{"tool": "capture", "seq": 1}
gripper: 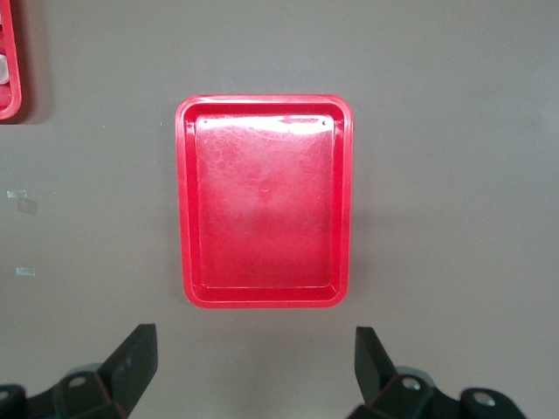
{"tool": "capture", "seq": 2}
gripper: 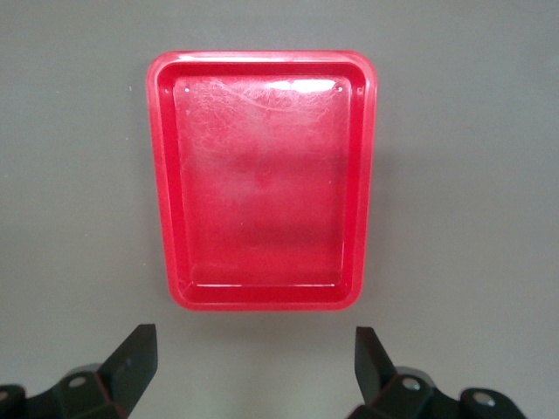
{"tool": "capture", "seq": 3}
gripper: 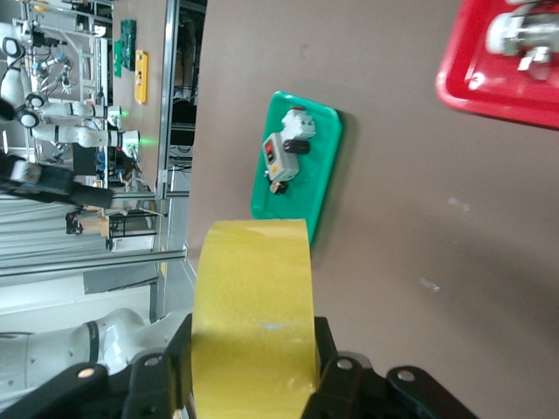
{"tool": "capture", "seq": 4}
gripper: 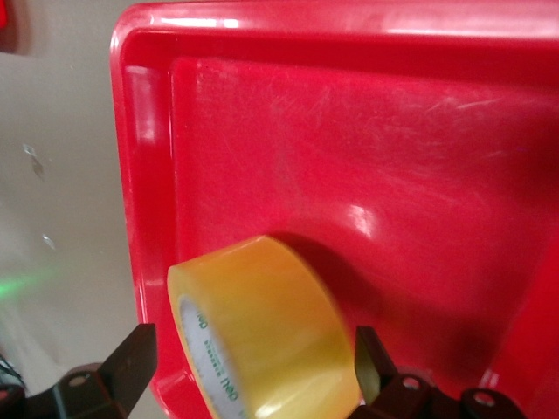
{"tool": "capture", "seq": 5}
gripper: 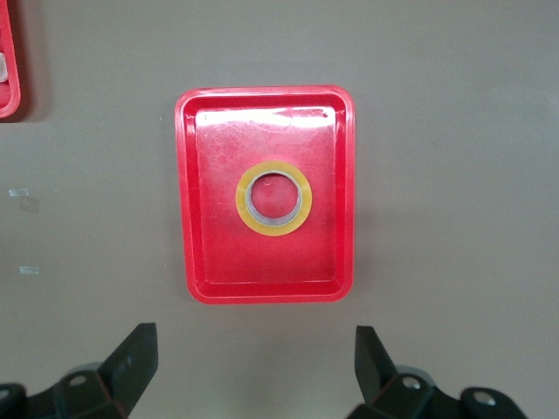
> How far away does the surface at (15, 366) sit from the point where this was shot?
59.2 centimeters.
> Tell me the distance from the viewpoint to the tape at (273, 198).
54.3 centimeters.
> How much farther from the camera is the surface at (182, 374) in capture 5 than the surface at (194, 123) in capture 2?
17.1 centimeters.
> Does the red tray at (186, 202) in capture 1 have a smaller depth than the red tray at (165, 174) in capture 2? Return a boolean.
False
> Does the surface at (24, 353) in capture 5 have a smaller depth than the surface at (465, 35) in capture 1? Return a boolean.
False
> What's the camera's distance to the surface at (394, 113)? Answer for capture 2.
42.1 centimeters.
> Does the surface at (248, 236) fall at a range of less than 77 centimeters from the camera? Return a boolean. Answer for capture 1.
True
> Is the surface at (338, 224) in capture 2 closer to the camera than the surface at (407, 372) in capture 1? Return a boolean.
True
